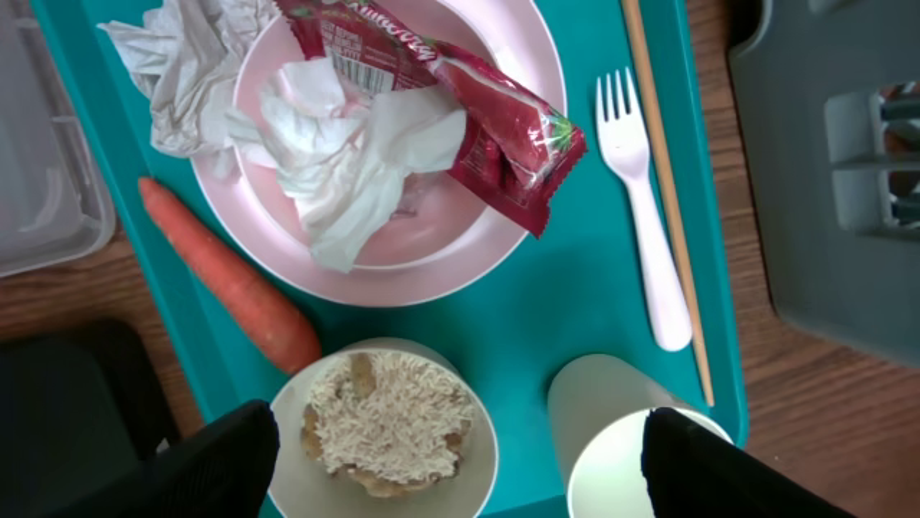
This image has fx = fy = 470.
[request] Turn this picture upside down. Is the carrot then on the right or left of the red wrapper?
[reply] Right.
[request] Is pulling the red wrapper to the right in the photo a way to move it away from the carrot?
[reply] Yes.
